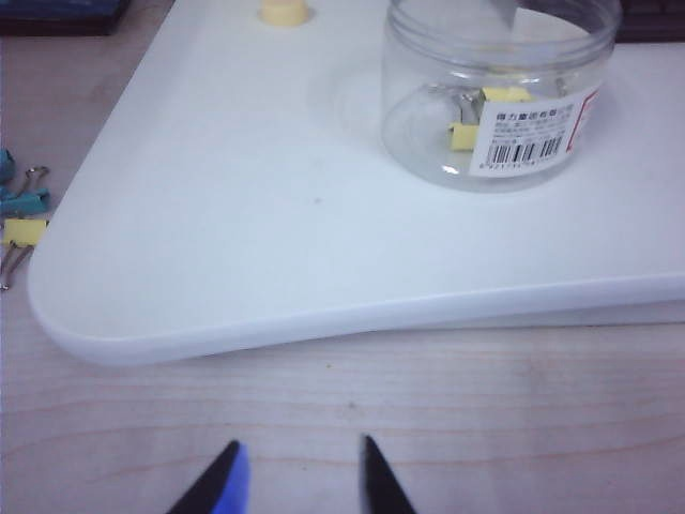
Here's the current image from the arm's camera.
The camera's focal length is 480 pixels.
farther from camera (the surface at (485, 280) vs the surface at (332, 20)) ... surface at (332, 20)
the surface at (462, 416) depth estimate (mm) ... 209
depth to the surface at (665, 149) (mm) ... 238
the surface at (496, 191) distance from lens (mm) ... 221
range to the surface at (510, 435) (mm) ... 203
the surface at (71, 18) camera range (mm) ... 456
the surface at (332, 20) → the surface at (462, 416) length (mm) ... 278
